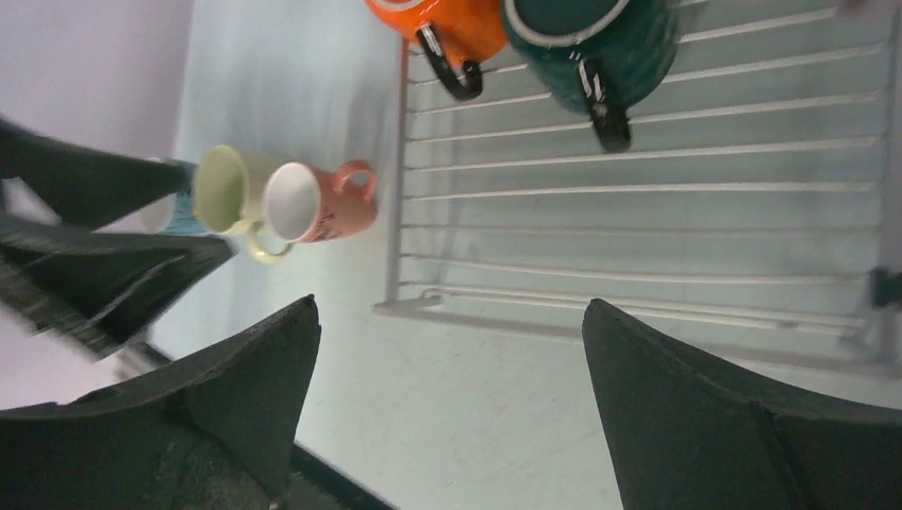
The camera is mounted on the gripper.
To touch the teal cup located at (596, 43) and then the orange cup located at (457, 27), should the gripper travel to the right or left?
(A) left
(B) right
A
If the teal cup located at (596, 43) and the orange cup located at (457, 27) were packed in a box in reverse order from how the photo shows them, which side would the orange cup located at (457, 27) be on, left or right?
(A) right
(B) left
A
